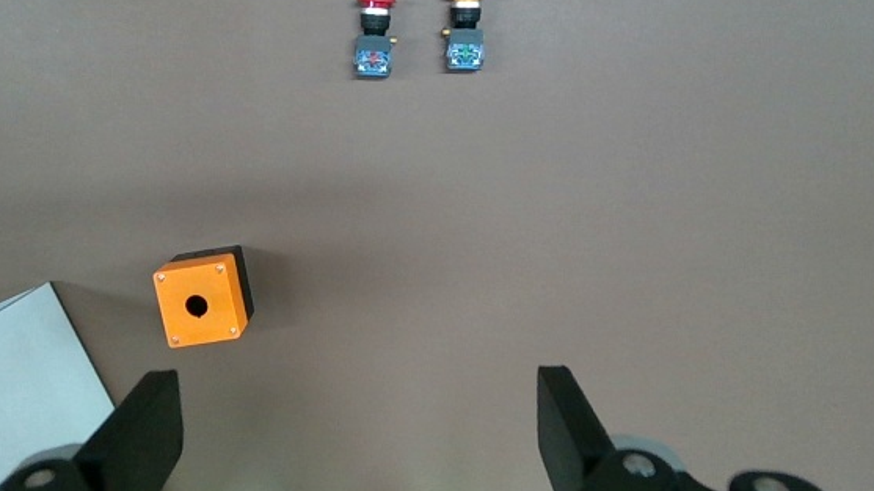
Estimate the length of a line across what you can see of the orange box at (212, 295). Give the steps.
Real span ≈ 8.4 cm
Opposite edges: (160, 306), (248, 288)
Span in the image = √((248 - 160)² + (306 - 288)²) = 90 px
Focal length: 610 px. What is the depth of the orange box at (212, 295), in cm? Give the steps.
Depth = focal length · real span / span in the image = 610 · 8.4 / 90 = 56.9 cm
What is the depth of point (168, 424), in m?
0.144
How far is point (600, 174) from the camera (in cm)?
62.9
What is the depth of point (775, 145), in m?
0.624
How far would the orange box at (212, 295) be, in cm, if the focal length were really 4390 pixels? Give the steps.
Depth = focal length · real span / span in the image = 4390 · 8.4 / 90 = 409.7 cm
